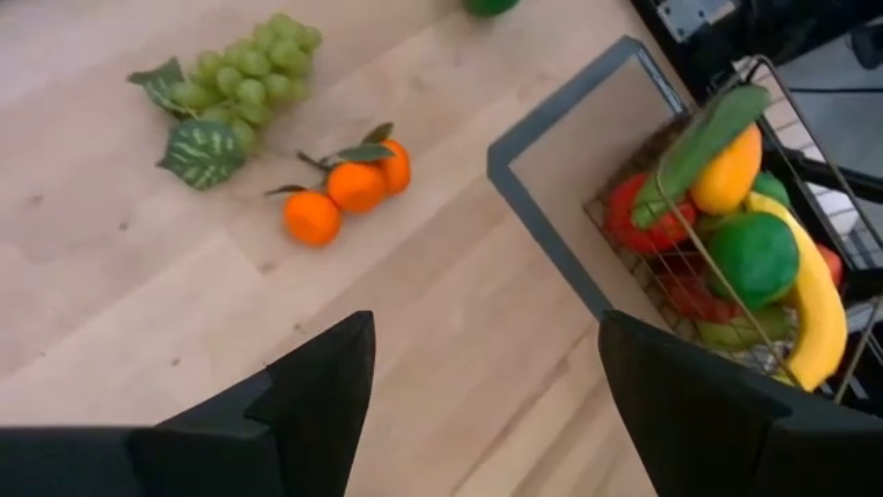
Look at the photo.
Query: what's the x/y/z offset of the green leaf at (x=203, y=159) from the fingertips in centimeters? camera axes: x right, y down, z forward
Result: (-17.4, -8.2, 19.2)
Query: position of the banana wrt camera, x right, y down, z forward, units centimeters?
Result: (32.4, 8.2, 38.2)
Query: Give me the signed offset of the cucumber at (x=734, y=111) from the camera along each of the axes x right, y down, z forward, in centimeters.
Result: (24.9, -12.2, 38.0)
